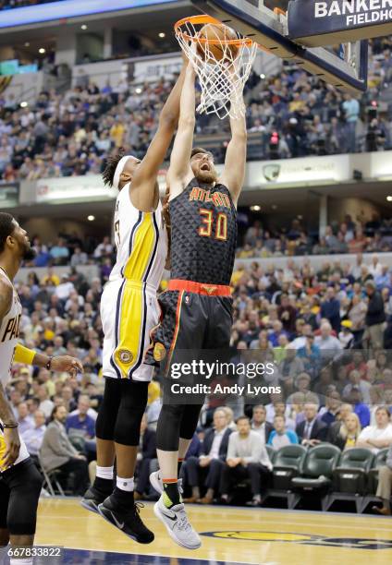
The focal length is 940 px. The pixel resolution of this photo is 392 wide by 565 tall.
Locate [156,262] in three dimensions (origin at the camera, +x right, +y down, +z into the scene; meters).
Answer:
(-0.27, -0.14, 6.55)

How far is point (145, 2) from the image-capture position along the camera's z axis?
29734 millimetres

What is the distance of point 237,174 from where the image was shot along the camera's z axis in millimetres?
6566

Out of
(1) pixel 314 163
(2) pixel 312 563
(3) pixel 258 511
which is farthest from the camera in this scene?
(1) pixel 314 163

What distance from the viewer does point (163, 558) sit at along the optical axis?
26.5 ft

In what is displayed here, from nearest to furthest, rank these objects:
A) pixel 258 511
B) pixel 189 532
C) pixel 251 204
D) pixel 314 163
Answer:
pixel 189 532 < pixel 258 511 < pixel 314 163 < pixel 251 204

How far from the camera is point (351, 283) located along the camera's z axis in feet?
63.4

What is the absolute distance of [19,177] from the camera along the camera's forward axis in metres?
28.5

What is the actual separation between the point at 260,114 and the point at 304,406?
11970mm

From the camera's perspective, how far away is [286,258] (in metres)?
22.3

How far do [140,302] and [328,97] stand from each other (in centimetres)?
1760

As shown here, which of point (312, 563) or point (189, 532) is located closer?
point (189, 532)

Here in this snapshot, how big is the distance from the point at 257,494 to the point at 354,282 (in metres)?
7.15

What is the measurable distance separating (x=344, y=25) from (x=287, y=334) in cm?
1153

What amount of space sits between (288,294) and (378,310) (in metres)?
2.57

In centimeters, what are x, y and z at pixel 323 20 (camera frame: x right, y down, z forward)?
(94, -194, 698)

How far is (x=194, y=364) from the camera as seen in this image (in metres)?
6.11

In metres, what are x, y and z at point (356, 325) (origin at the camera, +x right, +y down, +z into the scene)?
(3.00, 0.80, 17.64)

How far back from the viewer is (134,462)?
20.9 feet

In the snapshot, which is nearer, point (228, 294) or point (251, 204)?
point (228, 294)

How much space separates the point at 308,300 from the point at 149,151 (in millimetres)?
13025

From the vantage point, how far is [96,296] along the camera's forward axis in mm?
22484
